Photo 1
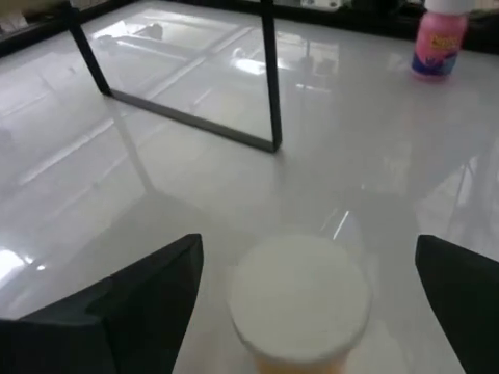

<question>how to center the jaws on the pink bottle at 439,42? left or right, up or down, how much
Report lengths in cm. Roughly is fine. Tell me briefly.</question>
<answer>Roughly 13 centimetres right and 8 centimetres up.</answer>
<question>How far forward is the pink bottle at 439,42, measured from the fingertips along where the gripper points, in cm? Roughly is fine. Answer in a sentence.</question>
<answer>I'd say 22 centimetres.</answer>
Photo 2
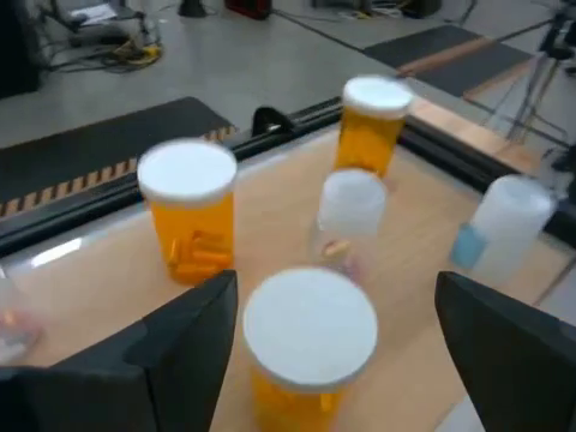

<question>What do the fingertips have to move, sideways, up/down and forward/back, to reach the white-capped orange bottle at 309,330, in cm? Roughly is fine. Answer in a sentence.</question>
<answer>1 centimetre left, 2 centimetres down and 1 centimetre forward to get there.</answer>
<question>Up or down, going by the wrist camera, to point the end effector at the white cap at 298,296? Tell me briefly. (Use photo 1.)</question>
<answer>Down, in the image.</answer>
